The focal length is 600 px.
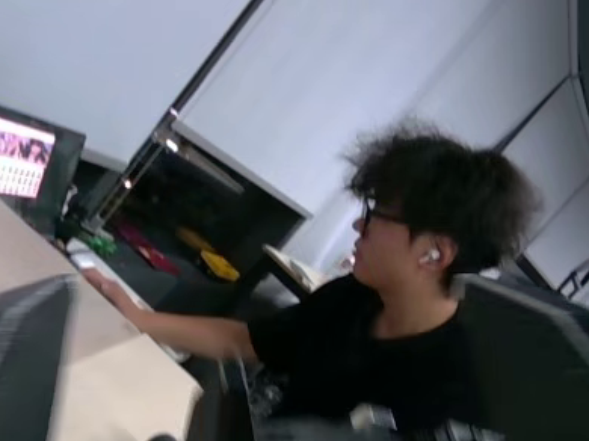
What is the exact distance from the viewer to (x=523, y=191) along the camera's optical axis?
86.1cm

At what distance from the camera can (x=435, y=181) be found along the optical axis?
84.8 centimetres

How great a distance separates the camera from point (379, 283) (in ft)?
2.922

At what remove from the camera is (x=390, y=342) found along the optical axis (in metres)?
0.899

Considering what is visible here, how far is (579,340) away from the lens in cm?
7.9

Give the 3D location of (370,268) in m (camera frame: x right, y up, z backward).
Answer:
(0.108, -0.070, -0.890)

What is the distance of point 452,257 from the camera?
2.821ft

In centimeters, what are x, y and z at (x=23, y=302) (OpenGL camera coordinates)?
(-3.9, -1.2, -8.0)

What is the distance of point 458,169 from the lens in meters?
0.851

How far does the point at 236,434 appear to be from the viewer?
132 mm

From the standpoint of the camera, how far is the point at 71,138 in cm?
99.3
